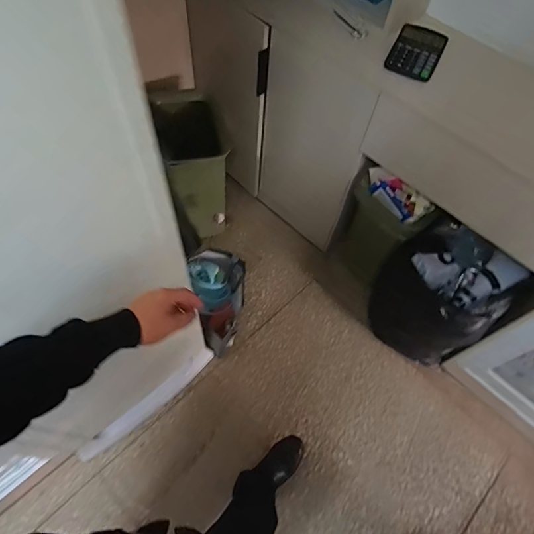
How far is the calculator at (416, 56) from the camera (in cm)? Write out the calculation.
Endpoints: (427, 28), (404, 76)
Actual size ≈ 13.7 cm
Size in the image = √((427 - 404)² + (76 - 28)²) = 53 px
Focal length ≈ 390 px
Depth = focal length × actual size / size in the image = 390 × 13.7 / 53 = 100.8 cm
